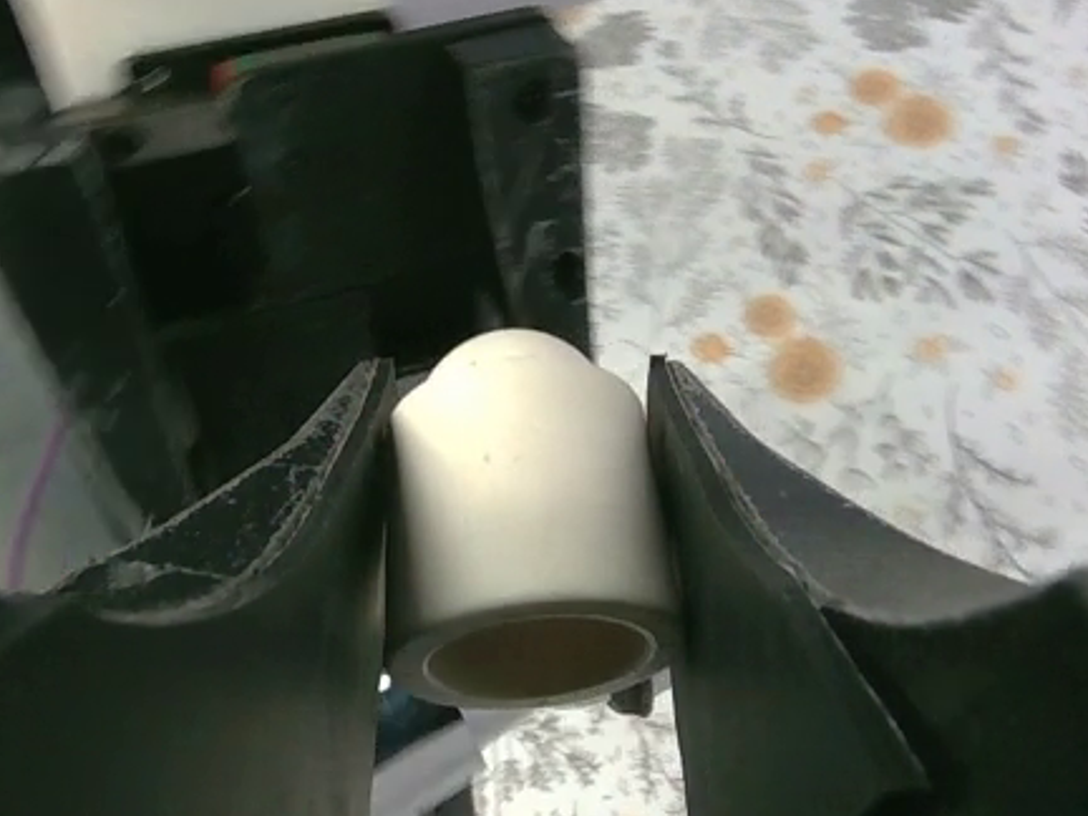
width of the short white cylinder near x=530, y=583	3.1 cm
length estimate for the short white cylinder near x=530, y=583	4.5 cm
